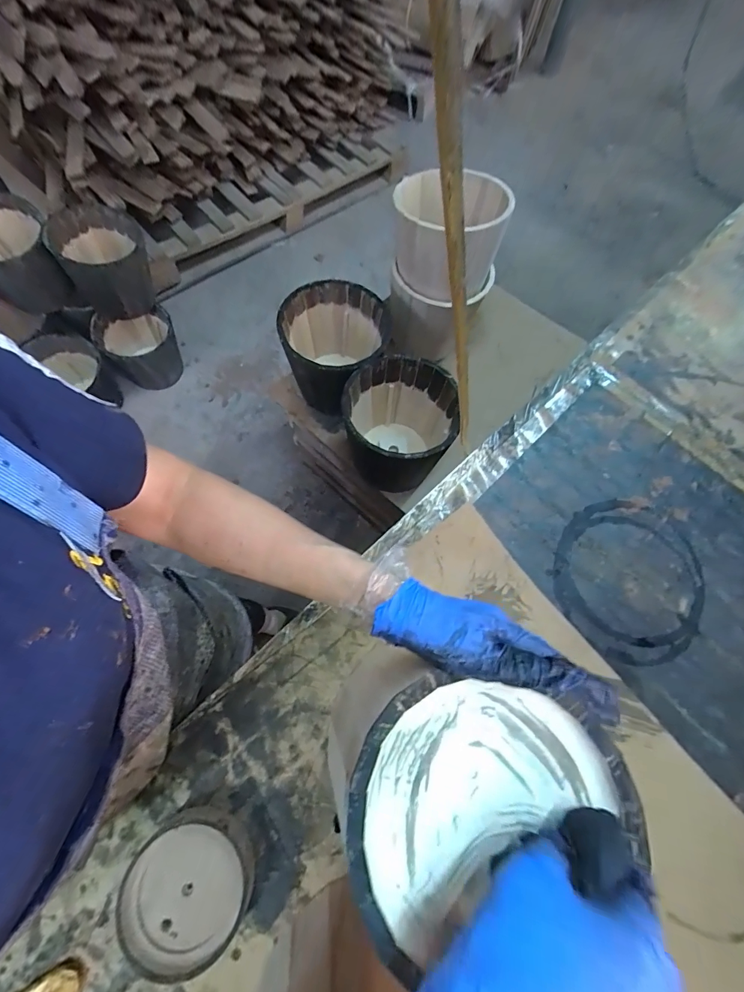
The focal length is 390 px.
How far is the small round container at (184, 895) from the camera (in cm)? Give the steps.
Edges: (187, 809), (186, 980)
Real span ≈ 15.8 cm
Apparent span = √((187 − 186)² + (980 − 809)²) = 171 px
Distance = focal length × real span ÷ apparent span = 390 × 15.8 ÷ 171 = 36.0 cm
